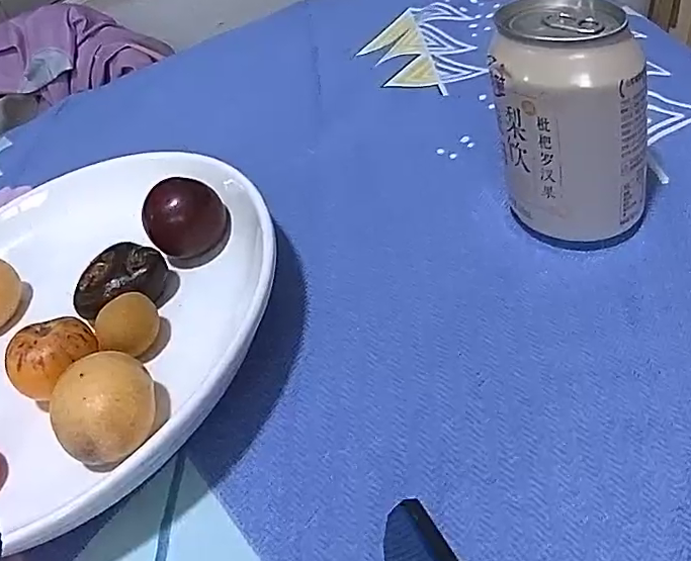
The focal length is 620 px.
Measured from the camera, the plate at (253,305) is 8.6 inches away.
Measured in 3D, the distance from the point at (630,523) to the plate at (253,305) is 5.7 inches.
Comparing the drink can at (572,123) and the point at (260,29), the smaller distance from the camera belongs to the drink can at (572,123).
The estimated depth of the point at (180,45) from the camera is 51.4 inches.
